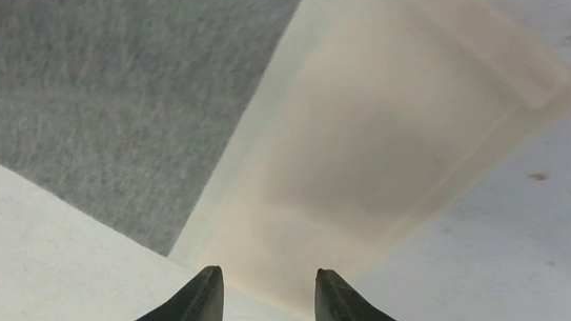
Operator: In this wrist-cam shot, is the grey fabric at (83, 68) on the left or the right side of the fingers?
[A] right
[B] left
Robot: B
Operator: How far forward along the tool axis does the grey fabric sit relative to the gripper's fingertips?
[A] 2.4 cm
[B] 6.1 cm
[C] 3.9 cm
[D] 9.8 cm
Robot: B
